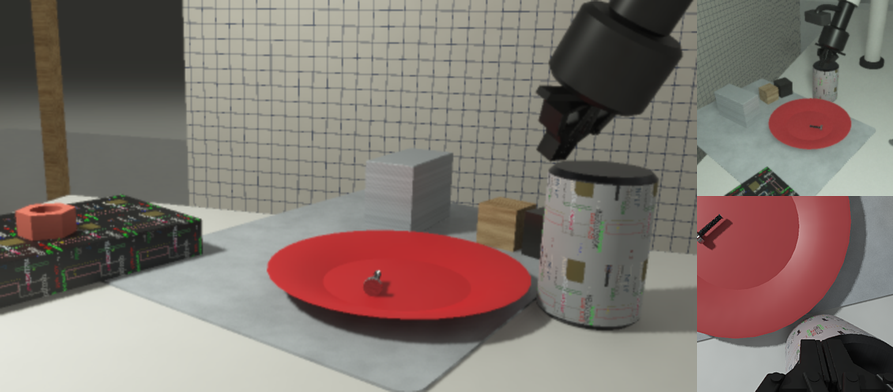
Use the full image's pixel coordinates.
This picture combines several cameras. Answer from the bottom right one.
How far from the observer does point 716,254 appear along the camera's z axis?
232 mm

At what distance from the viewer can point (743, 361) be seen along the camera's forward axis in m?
0.242

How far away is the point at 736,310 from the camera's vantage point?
0.228m

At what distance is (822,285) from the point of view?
0.225 m

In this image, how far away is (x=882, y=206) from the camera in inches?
9.56

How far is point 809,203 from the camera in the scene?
0.757 ft

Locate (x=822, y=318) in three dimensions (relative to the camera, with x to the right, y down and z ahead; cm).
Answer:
(2.3, 2.1, 20.9)

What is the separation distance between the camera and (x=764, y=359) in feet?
0.798

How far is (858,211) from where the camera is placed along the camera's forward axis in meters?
0.242

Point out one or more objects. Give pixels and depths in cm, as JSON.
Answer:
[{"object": "bolt", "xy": [705, 229], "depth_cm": 22.2}, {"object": "plate", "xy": [747, 249], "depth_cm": 23.4}]
